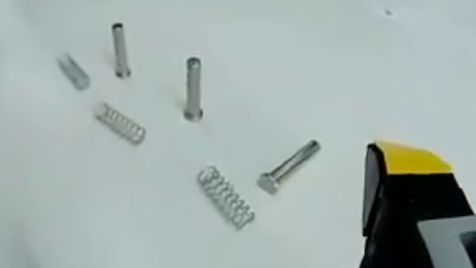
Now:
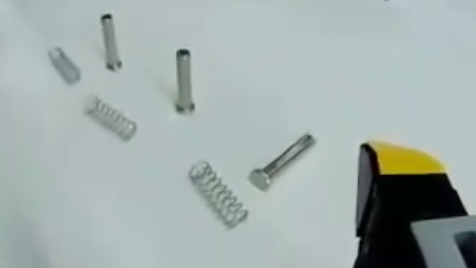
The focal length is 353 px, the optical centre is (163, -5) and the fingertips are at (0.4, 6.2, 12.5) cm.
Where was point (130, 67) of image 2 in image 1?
[139, 75]
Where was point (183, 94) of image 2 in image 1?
[193, 101]
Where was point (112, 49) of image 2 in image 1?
[122, 57]
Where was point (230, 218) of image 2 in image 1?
[237, 220]
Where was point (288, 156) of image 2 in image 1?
[295, 161]
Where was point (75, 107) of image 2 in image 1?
[85, 113]
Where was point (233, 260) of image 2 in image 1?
[241, 261]
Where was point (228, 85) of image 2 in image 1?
[234, 95]
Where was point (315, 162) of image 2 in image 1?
[320, 167]
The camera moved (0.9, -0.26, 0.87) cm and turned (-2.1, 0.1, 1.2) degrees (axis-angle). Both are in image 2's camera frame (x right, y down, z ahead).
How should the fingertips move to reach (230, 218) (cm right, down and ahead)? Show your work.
In image 1: (237, 220)
Lens distortion: too large to triangulate
Depth: about 18.9 cm
Right of the camera: about 4.3 cm
Down from the camera: about 14.3 cm
Offset = (right, down, depth) - fingertips = (4.3, 14.3, 18.9) - (0.4, 6.2, 12.5) = (3.9, 8.1, 6.4) cm
Between the fingers? no
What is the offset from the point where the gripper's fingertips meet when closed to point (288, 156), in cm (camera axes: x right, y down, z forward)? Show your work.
In image 1: (295, 161)
Lens distortion: too large to triangulate
Depth: about 22.9 cm
Right of the camera: about 9.2 cm
Down from the camera: about 11.9 cm
Offset = (right, down, depth) - fingertips = (9.2, 11.9, 22.9) - (0.4, 6.2, 12.5) = (8.8, 5.7, 10.4) cm
Between the fingers? no
